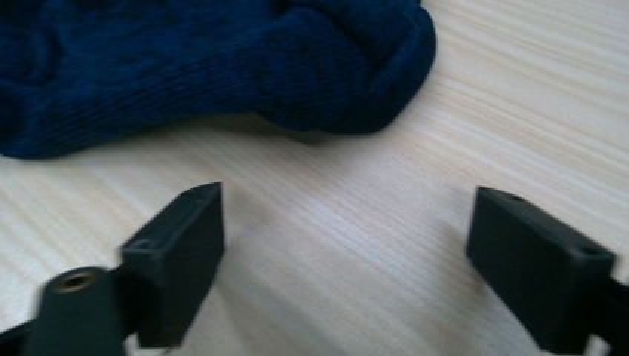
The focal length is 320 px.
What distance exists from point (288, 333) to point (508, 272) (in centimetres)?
6.1

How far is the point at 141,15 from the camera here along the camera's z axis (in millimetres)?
135

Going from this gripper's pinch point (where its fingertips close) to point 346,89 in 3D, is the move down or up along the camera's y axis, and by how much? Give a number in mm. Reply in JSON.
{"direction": "up", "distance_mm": 37}

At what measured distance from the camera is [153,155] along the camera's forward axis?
0.124m

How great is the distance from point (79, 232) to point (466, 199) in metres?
0.135

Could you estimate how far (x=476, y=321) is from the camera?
0.315ft

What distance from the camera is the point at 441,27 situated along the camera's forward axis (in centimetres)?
15.8

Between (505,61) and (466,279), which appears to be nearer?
(466,279)

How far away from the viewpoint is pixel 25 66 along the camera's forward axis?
126 mm

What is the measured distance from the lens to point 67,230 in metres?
0.109

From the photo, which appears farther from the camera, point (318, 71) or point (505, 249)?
point (318, 71)

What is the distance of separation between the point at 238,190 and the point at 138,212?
0.035 metres

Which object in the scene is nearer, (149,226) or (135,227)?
(149,226)

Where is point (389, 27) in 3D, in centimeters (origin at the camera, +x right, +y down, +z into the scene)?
(2.7, -5.3, 11.3)

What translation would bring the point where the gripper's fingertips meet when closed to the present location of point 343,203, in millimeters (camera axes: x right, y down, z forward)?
(2, 3, 2)

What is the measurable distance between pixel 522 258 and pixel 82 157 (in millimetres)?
147

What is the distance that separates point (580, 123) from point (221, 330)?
155 mm

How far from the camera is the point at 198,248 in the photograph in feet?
0.231

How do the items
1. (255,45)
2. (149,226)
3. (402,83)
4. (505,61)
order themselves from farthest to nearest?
(505,61), (402,83), (255,45), (149,226)

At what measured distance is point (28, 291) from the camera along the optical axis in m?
0.098

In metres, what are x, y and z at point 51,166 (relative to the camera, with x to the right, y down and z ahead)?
(-0.100, -0.004, 0.121)

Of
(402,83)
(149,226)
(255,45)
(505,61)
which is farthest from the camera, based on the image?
(505,61)

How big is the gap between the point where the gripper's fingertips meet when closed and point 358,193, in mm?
8

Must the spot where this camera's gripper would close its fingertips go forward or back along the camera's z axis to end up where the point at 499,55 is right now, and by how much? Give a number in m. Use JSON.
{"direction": "forward", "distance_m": 0.037}

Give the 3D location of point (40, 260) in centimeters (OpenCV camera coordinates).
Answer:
(-8.9, 2.7, 10.4)

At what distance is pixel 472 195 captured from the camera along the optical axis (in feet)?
0.380

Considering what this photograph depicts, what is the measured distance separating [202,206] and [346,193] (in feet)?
0.186
